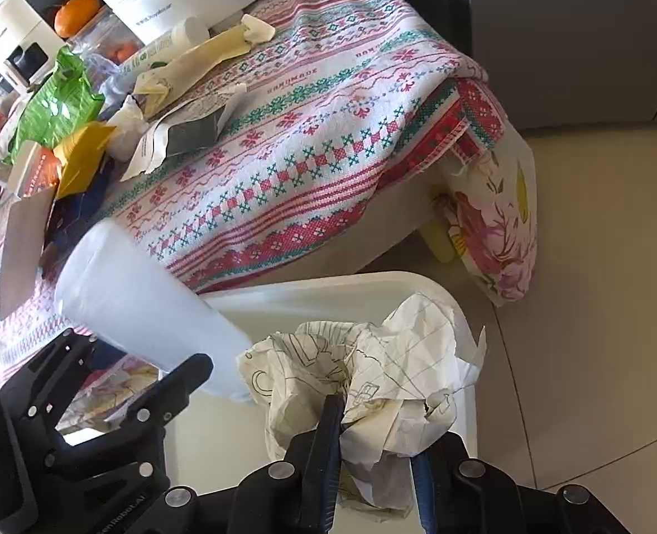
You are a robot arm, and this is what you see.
- How far from the spot at x=534, y=322 is the white bin @ x=319, y=288? Answer in a sentence.
- The actual distance between the white bin @ x=319, y=288 and the spot at x=534, y=322 is close to 13.0 in.
- How much larger is the depth of the white bin @ x=319, y=288 than that of the crumpled paper @ x=374, y=366? Answer in a sentence.
- From the camera, the white bin @ x=319, y=288 is more distant than the crumpled paper @ x=374, y=366 by 4.9 in.
- How much is the distance from the spot at x=347, y=262 to the crumpled paper @ x=374, y=366? Answer in a sentence.
- Measured point to point, the spot at x=347, y=262 and the crumpled paper @ x=374, y=366 are 7.6 in apart.
- Length of the straight line joining the spot at x=562, y=146 and the spot at x=512, y=90? Answer in a sentence.
- The vector from the spot at x=562, y=146 to the spot at x=512, y=90 has a length of 6.8 in.
- camera to the spot at x=534, y=322 distance pls
Answer in a sentence.
- The spot at x=534, y=322 has a depth from the camera of 15.4 in.
- Which sits further from the lens, the spot at x=562, y=146 or the spot at x=522, y=341? Answer in a sentence.
- Between the spot at x=522, y=341 and the spot at x=562, y=146, the one lying at greater depth is the spot at x=562, y=146.
- Please verify whether the lens is less than 30 in from the spot at x=347, y=262. (Y/N)
- Y
- Estimate the camera's range to the spot at x=579, y=479. Answer in a sentence.
- The estimated depth of the spot at x=579, y=479 from the camera is 11.6 in.
